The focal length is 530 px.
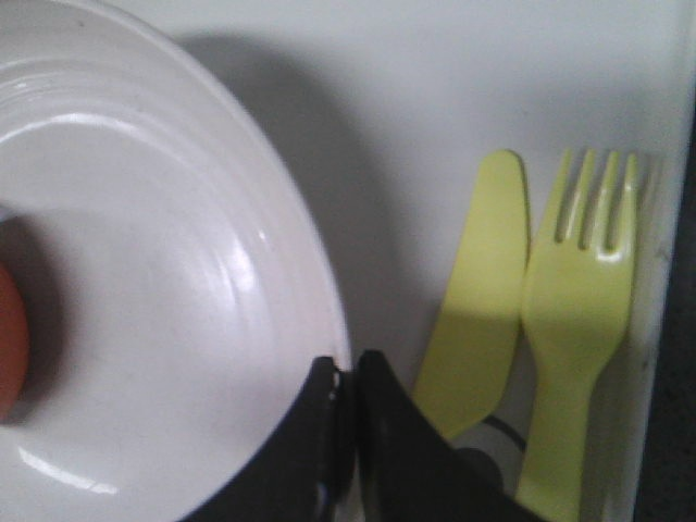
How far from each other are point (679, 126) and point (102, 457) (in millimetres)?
188

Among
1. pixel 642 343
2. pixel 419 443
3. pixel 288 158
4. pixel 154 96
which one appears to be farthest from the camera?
pixel 288 158

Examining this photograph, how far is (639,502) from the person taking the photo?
0.130 metres

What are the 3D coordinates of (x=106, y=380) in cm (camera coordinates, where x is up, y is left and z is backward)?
(-4.2, 7.5, -17.0)

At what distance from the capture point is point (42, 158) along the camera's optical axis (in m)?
0.167

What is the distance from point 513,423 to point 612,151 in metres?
0.074

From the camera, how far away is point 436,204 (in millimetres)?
155

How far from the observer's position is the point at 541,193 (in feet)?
0.472

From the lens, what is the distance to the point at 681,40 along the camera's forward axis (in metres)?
0.137

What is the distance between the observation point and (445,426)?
140mm

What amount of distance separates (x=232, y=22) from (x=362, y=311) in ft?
0.369

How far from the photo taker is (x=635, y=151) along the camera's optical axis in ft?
0.452

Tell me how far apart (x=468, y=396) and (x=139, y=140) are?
0.118 meters

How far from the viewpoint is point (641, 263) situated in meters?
0.130

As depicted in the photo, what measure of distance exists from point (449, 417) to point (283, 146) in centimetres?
9.7

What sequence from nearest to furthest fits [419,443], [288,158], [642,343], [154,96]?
[419,443] < [642,343] < [154,96] < [288,158]

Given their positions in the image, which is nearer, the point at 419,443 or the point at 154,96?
the point at 419,443

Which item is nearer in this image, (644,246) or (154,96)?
(644,246)

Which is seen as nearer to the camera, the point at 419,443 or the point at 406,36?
the point at 419,443

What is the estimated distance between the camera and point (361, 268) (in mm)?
159

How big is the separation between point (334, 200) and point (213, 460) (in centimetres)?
8.5

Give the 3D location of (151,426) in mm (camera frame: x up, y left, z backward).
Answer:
(-55, 59, -165)

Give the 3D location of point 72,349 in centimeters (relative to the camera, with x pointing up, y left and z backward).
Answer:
(-3.2, 8.7, -17.3)
